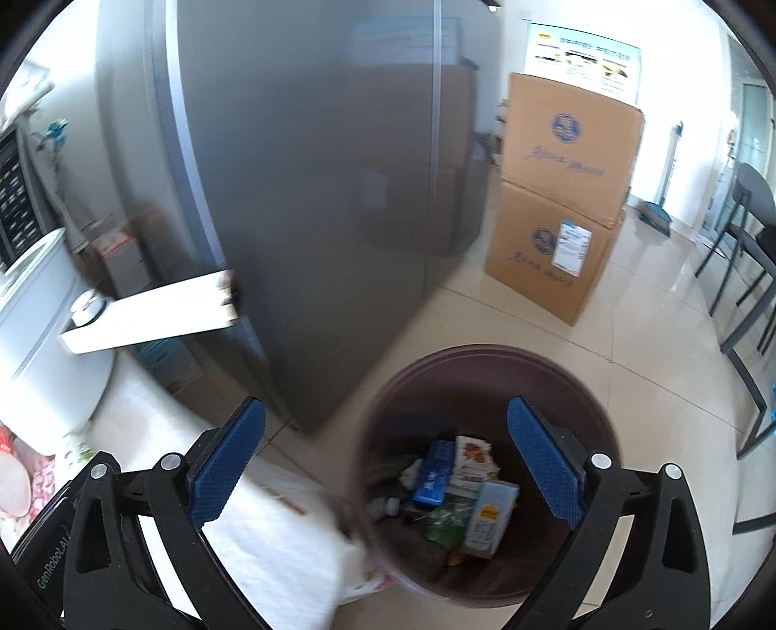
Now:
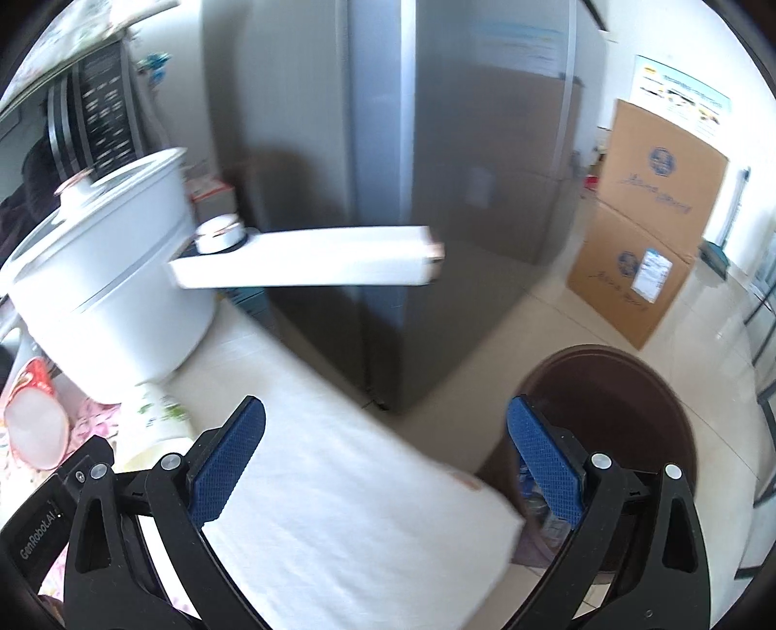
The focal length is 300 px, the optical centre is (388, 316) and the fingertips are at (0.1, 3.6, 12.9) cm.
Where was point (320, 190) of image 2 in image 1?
[178, 241]
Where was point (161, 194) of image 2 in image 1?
[46, 280]
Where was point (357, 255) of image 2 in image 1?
[169, 312]
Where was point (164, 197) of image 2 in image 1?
[49, 282]
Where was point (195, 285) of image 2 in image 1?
[82, 351]
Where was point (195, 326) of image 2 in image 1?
[98, 381]
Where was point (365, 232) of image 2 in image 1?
[178, 287]
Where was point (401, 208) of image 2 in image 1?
[215, 254]
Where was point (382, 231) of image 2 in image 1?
[190, 283]
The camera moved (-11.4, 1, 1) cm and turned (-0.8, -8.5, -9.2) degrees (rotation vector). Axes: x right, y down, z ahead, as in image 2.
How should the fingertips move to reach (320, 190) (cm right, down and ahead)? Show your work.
Same point in image 1: (178, 241)
Lens distortion: too large to triangulate
Estimated depth: about 30.8 cm
Right of the camera: about -7.5 cm
Down from the camera: about -14.1 cm
From the fingertips = (right, down, depth) - fingertips = (-7.5, -14.1, 30.8) - (0.1, 3.6, 12.9) = (-7.6, -17.7, 17.9) cm
Would closing now pinch that exact spot? no
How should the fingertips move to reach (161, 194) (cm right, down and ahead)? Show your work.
Same point in image 1: (46, 280)
Lens distortion: too large to triangulate
Estimated depth: about 16.9 cm
Right of the camera: about -17.6 cm
Down from the camera: about -9.5 cm
From the fingertips = (right, down, depth) - fingertips = (-17.6, -9.5, 16.9) - (0.1, 3.6, 12.9) = (-17.7, -13.1, 4.0) cm
Would closing now pinch that exact spot? no
